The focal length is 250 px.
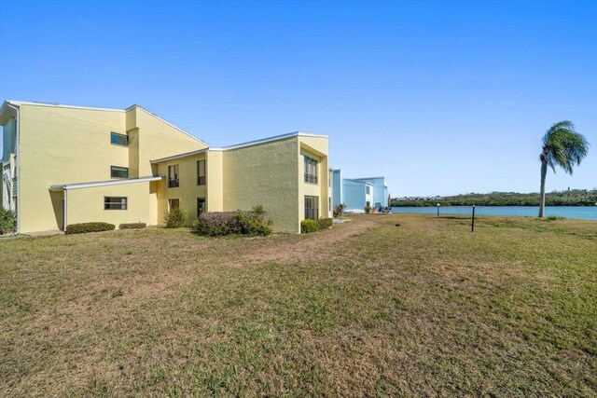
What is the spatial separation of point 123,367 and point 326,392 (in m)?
2.60

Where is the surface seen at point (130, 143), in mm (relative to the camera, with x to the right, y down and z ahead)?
(-15184, -5047, 22531)

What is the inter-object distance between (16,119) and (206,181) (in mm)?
13444

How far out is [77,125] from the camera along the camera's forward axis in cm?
1952

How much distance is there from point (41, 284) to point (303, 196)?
12.9 metres

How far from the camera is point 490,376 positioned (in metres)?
2.98

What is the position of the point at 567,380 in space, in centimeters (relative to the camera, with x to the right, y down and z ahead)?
(312, 211, 289)

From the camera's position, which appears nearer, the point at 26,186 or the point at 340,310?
the point at 340,310

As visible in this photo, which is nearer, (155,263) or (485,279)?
(485,279)

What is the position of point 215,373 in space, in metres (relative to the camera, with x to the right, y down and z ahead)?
(-1.02, 2.15, 3.07)

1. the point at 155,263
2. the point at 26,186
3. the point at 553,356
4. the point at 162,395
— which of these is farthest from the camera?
the point at 26,186

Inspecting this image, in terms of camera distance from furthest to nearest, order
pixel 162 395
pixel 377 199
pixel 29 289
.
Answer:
pixel 377 199 > pixel 29 289 > pixel 162 395

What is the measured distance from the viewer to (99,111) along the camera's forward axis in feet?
68.2

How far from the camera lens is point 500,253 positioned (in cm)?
920

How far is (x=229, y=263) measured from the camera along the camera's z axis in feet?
27.7

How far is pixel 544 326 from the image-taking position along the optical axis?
160 inches

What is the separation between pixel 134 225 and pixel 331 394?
2074 centimetres

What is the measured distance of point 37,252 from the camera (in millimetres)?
10195

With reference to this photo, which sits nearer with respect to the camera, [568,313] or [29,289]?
[568,313]

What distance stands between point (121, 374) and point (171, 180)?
68.8 ft

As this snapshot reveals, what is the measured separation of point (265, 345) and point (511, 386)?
3.01 metres

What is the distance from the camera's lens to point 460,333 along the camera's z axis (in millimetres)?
3910

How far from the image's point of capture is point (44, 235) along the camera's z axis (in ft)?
50.9
